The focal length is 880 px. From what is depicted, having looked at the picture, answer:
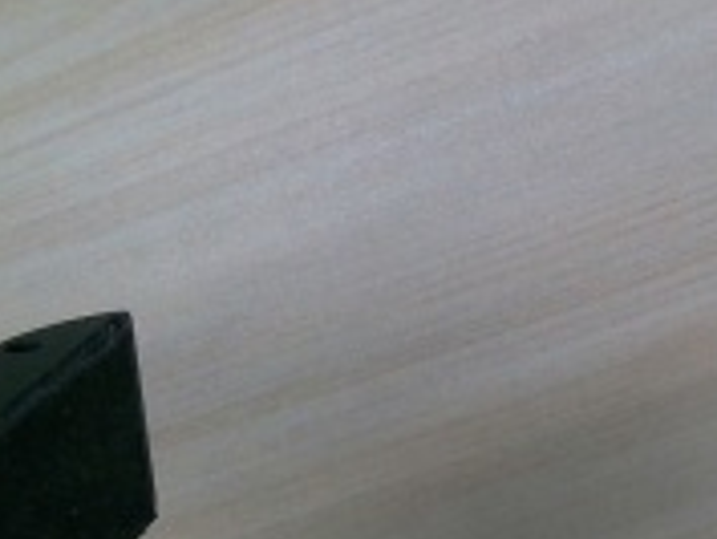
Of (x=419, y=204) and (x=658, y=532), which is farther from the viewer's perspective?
(x=419, y=204)

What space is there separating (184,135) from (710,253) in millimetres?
96

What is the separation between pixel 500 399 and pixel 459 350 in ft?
0.036

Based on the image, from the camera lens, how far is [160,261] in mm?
163

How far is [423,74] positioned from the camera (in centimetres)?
16.2

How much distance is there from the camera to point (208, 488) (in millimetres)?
152

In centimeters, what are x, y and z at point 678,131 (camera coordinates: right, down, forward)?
(5.6, -2.5, 15.1)

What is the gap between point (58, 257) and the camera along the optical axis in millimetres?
167

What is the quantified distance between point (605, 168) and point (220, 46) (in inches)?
2.88

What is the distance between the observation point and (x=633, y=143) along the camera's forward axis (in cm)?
15.2

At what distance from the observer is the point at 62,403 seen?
7.9 cm

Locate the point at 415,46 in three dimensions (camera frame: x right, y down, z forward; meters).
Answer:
(0.011, -0.040, 0.164)

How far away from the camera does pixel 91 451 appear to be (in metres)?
0.083

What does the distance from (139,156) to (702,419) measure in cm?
10.9

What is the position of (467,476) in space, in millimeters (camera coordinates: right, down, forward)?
(18, 34, 144)

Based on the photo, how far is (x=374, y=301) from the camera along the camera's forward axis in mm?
154

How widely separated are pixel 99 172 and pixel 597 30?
0.093 meters

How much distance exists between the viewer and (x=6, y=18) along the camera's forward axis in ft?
0.589
